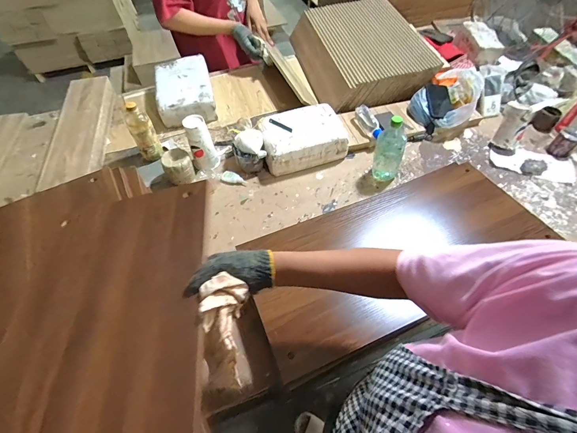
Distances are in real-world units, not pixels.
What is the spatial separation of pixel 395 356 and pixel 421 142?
897 mm

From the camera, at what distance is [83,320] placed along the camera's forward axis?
1.449 ft

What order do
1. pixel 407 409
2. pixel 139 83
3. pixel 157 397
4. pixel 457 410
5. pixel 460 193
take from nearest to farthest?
pixel 457 410 → pixel 407 409 → pixel 157 397 → pixel 460 193 → pixel 139 83

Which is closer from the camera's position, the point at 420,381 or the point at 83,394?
the point at 420,381

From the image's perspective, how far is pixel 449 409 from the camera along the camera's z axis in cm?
21.4

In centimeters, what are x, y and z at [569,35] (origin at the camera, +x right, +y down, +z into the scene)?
(116.0, -74.9, 122.2)

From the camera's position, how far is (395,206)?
0.784 metres

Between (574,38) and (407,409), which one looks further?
(574,38)

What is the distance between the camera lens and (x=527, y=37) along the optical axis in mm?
1528

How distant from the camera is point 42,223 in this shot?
1.982 ft

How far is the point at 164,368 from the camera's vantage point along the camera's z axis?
38.4 centimetres

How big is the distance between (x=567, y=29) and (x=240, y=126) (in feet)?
4.574

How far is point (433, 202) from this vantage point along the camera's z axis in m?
0.814

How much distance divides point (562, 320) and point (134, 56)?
2841 mm

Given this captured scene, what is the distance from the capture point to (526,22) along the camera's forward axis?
1.491 meters

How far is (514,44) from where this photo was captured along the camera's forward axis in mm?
1630

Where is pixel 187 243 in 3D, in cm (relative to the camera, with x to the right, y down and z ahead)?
(-17.0, 4.6, 49.6)

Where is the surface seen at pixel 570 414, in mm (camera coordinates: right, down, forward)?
(152, 106, 159)

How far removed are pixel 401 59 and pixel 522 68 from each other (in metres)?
0.519

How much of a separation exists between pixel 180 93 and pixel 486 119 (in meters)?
1.124

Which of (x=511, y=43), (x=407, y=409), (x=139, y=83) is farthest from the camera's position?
(x=139, y=83)

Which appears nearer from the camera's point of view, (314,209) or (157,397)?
(157,397)

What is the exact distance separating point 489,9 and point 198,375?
203.7 cm
